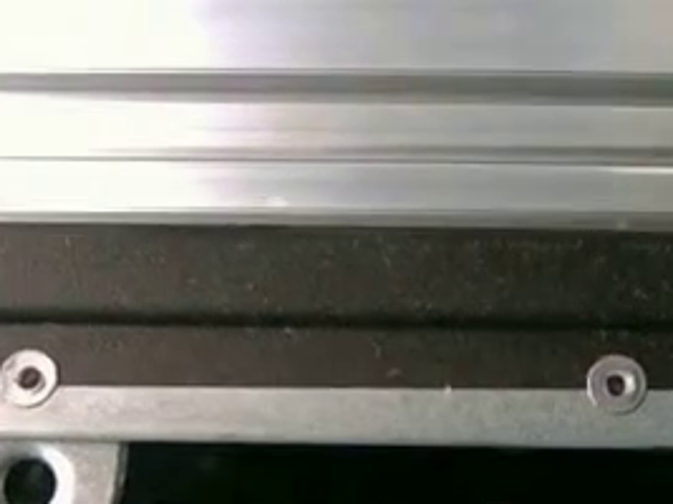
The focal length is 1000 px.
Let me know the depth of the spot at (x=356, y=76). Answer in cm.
27.8cm

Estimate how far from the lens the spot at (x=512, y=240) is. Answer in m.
0.084m

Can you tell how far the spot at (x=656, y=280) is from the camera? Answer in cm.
8.2cm

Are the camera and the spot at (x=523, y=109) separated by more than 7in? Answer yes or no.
Yes

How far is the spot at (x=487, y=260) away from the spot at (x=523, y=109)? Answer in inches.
7.6in

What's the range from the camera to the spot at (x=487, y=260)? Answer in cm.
8.4cm

